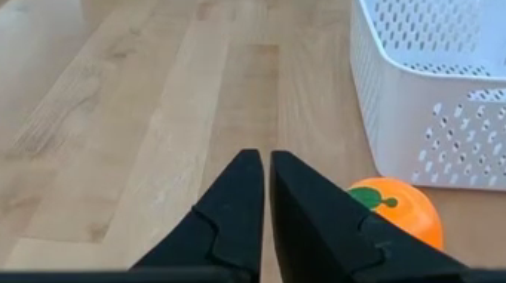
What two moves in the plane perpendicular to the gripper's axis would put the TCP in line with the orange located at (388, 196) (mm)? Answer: right by 68 mm, down by 71 mm
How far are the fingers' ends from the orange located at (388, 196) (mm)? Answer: 144 mm
